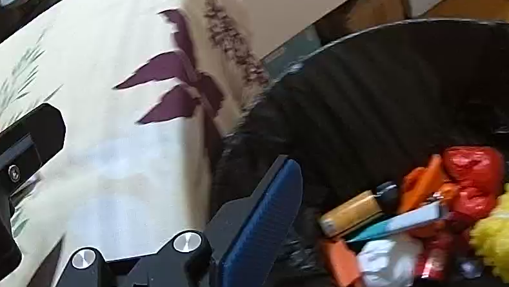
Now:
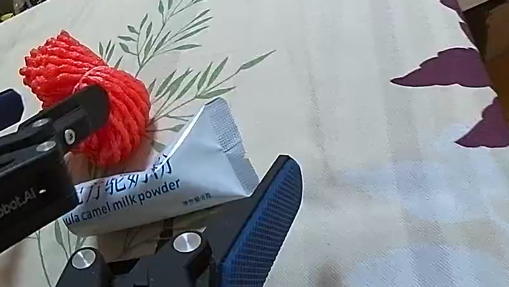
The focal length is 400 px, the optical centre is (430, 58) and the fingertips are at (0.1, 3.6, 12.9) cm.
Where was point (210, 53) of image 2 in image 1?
[33, 96]
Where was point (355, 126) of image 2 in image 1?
[88, 123]
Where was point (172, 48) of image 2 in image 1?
[15, 98]
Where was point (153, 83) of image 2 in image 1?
[3, 126]
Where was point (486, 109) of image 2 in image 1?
[165, 94]
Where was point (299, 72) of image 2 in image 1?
[70, 95]
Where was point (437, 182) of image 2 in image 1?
[121, 151]
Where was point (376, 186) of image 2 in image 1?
[90, 160]
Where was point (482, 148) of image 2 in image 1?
[152, 123]
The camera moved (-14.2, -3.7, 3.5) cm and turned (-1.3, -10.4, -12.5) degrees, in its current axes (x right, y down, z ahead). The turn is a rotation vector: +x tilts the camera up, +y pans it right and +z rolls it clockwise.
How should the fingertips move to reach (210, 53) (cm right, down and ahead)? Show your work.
Same point in image 1: (33, 96)
Lens distortion: too large to triangulate
Depth ≈ 20.9 cm
Right of the camera ≈ -12.9 cm
Down from the camera ≈ -0.3 cm
From the fingertips = (right, down, depth) - fingertips = (-12.9, -0.3, 20.9) - (0.1, 3.6, 12.9) = (-13.0, -3.9, 8.0) cm
Is that point where the fingertips would close? no
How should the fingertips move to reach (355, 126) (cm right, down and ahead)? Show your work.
Same point in image 1: (88, 123)
Lens distortion: too large to triangulate
Depth ≈ 17.2 cm
Right of the camera = (x - centre x) * depth / focal length = (355 - 430) * 17.2 / 400 = -3.2 cm
Down from the camera = (y - centre y) * depth / focal length = (126 - 58) * 17.2 / 400 = 2.9 cm
From the fingertips = (right, down, depth) - fingertips = (-3.2, 2.9, 17.2) - (0.1, 3.6, 12.9) = (-3.3, -0.7, 4.3) cm
Is that point where the fingertips would close? no
